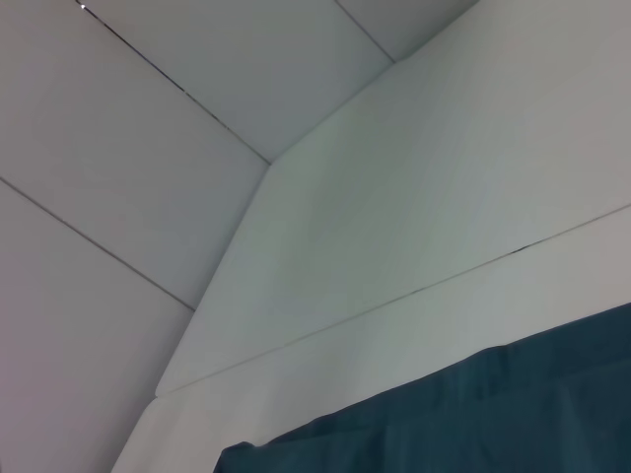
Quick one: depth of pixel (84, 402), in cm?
Depth: 98.7 centimeters.
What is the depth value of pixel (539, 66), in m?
I'd estimate 0.653 meters.
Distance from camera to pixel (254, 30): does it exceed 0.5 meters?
yes
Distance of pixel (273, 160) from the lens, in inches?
That's 52.7 inches.
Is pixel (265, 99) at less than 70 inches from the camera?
yes
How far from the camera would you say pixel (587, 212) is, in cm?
Looks like 45.0 centimeters.
